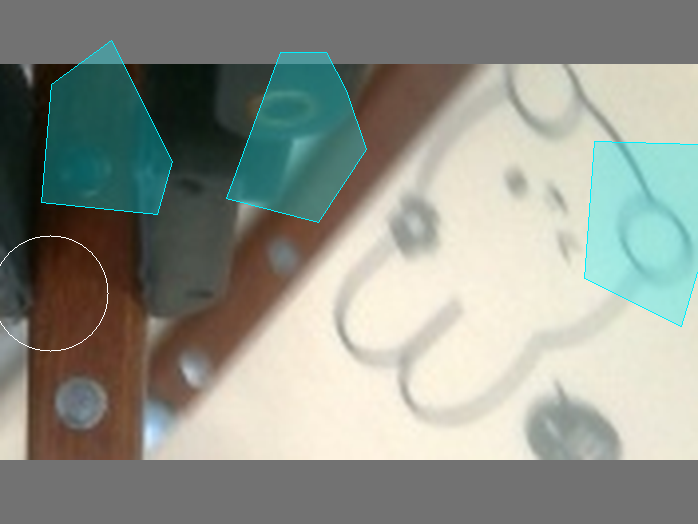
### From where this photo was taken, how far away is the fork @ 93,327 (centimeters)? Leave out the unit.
8.8

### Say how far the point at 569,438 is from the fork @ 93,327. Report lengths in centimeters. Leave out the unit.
15.3

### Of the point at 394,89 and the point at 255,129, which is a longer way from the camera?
point at 394,89

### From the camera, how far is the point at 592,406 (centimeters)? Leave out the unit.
21.6

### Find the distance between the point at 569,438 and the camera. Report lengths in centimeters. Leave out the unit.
21.6

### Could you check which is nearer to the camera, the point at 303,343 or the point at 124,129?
point at 124,129

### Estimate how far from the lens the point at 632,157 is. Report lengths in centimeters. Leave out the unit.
20.1

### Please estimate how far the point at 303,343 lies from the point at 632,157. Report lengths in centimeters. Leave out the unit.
8.1

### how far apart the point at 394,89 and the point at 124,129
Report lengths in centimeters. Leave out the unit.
8.7

